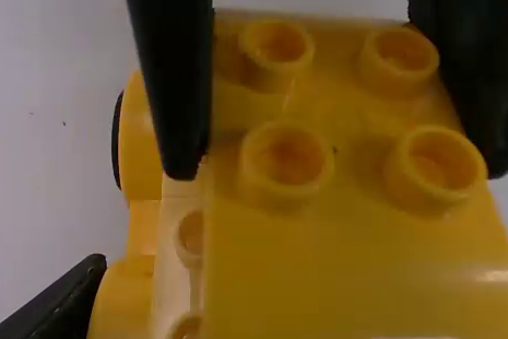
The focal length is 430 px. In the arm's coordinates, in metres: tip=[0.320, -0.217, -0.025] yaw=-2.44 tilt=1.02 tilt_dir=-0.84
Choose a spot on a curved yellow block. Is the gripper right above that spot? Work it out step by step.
Curved yellow block: pixel (351, 262)
Going straight down, the gripper lands at: (243, 280)
Error right in the picture: about 0.014 m
Error up in the picture: about -0.010 m (as if seen from straight overhead; perspective puts the point's pixel above the landing spot)
Picture right, in the arm's axes = (cos(yaw), sin(yaw)) = (cos(-2.44), sin(-2.44)) = (-0.764, -0.645)
Picture up, in the arm's axes = (-sin(yaw), cos(yaw)) = (0.645, -0.764)
Move = error right * picture right + error up * picture up = 0.014 * (-0.764, -0.645) + (-0.010) * (0.645, -0.764) = (-0.017, -0.001) m
Goal = tip + move = (0.320, -0.217) + (-0.017, -0.001) = (0.303, -0.218) m
Distance to move = sqrt((-0.017)^2 + (-0.001)^2) = 0.017 m
Lined up (within 0.02 m)? 0.017 < 0.02, so yes
